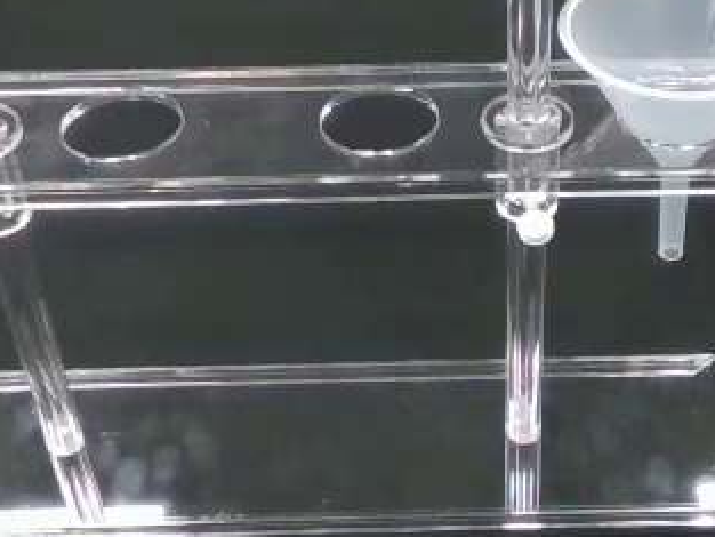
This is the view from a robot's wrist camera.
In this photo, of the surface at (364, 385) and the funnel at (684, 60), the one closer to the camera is the funnel at (684, 60).
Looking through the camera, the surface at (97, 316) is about 71.9 cm away.
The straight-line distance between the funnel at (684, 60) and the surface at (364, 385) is 23.7 cm.
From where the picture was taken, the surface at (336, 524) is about 61.2 cm away.
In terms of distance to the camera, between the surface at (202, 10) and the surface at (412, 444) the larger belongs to the surface at (202, 10).
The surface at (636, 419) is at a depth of 64.7 cm.
